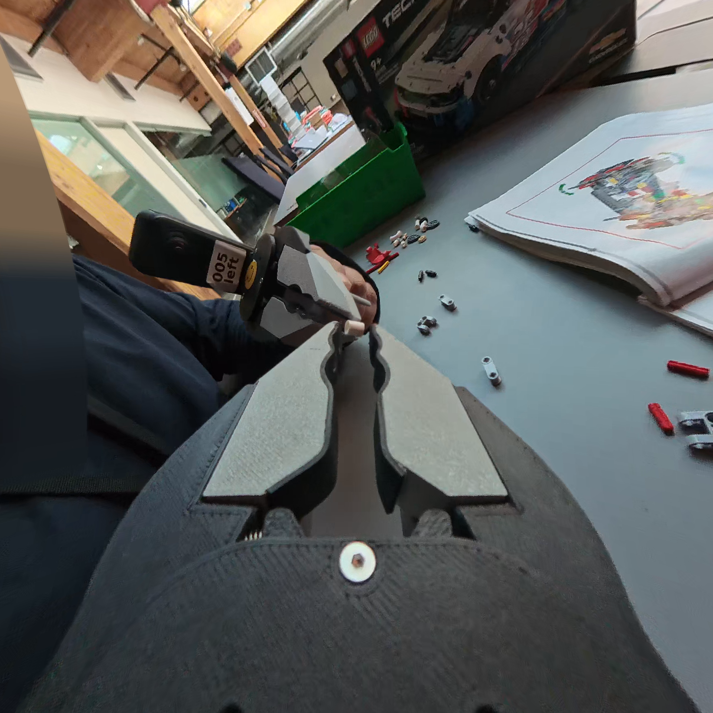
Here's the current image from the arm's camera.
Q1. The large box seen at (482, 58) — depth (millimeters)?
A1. About 523 millimeters.

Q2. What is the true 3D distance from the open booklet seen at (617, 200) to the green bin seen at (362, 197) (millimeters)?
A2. About 383 millimeters.

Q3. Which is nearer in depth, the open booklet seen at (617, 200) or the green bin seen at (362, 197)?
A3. The open booklet.

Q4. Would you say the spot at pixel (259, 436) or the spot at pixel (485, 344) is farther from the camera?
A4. The spot at pixel (485, 344).

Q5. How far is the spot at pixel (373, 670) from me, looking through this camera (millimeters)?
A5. About 39 millimeters.

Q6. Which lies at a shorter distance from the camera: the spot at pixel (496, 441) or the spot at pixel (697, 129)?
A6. The spot at pixel (496, 441).

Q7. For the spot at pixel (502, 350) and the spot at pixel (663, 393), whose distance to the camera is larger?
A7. The spot at pixel (502, 350).

